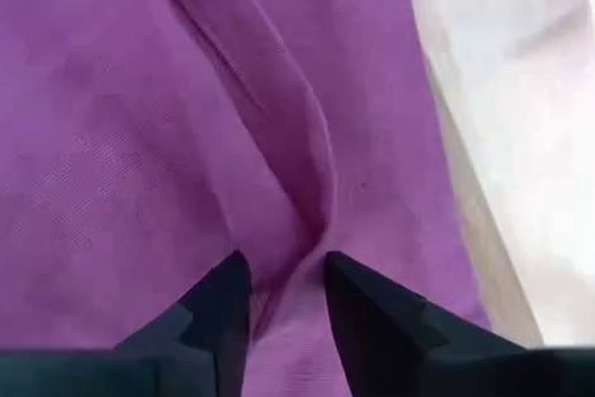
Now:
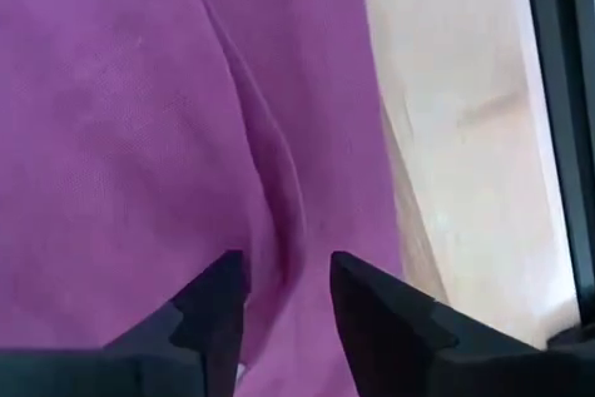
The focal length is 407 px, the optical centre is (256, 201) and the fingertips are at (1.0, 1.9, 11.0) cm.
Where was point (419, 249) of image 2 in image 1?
[473, 208]
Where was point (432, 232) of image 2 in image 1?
[488, 187]
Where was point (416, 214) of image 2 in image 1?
[469, 171]
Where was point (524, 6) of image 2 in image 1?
out of view
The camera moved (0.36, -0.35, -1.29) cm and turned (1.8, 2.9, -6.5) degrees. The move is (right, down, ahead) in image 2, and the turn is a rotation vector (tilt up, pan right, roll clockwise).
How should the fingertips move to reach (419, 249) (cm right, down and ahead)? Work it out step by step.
In image 1: (473, 208)
Lens distortion: small
With the camera's turn undone = (473, 208) rotated by (-1.8, -2.9, 6.5) degrees = (445, 243)
Parallax in x = 445 − 419 = 26 px
Pixels from centre = 445 − 256 = 189 px
Depth = (focal length × move right − pixels from centre × move ahead) / parallax = (407 × 0.36 − 189 × (-1.29)) / 26 = (146.52 − (-243.81)) / 26 = 390.33 / 26 = 15.0 cm
Right of the camera = (x − centre x) × depth / focal length = (419 − 256) × 15.0 / 407 = 6.0 cm
Down from the camera = (y − centre y) × depth / focal length = (249 − 201) × 15.0 / 407 = 1.8 cm
From the fingertips = (right, down, depth) − fingertips = (6.0, 1.8, 15.0) − (1.0, 1.9, 11.0) = (5.0, -0.1, 4.0) cm
Would the fingertips close on that exact spot? no
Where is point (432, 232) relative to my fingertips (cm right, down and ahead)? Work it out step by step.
In image 1: (488, 187)
Lens distortion: small
With the camera's turn undone = (488, 187) rotated by (-1.8, -2.9, 6.5) degrees = (461, 224)
Parallax in x = 461 − 432 = 29 px
Pixels from centre = 461 − 256 = 205 px
Depth = (focal length × move right − pixels from centre × move ahead) / parallax = (407 × 0.36 − 205 × (-1.29)) / 29 = (146.52 − (-264.45)) / 29 = 410.97 / 29 = 14.2 cm
Right of the camera = (x − centre x) × depth / focal length = (432 − 256) × 14.2 / 407 = 6.1 cm
Down from the camera = (y − centre y) × depth / focal length = (232 − 201) × 14.2 / 407 = 1.1 cm
From the fingertips = (right, down, depth) − fingertips = (6.1, 1.1, 14.2) − (1.0, 1.9, 11.0) = (5.1, -0.8, 3.2) cm
Would the fingertips close on that exact spot? no
